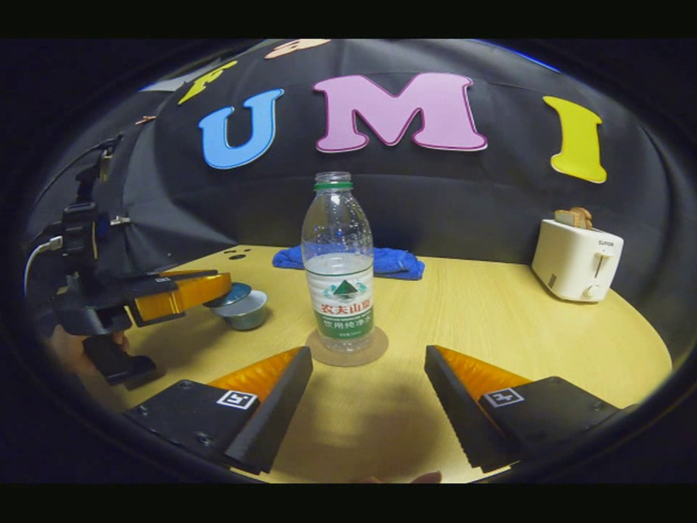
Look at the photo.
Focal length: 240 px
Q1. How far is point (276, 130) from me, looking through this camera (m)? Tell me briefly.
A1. The estimated depth of point (276, 130) from the camera is 0.487 meters.

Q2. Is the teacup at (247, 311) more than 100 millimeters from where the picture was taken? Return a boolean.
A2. true

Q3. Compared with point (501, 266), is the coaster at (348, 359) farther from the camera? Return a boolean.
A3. false

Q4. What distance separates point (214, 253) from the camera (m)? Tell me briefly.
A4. The estimated depth of point (214, 253) from the camera is 0.687 meters.

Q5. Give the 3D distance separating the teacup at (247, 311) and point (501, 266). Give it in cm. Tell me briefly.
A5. A string stretched from the teacup at (247, 311) to point (501, 266) would measure 53.4 centimeters.

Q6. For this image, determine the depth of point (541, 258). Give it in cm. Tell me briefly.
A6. Point (541, 258) lies at roughly 37.1 centimeters from the camera.

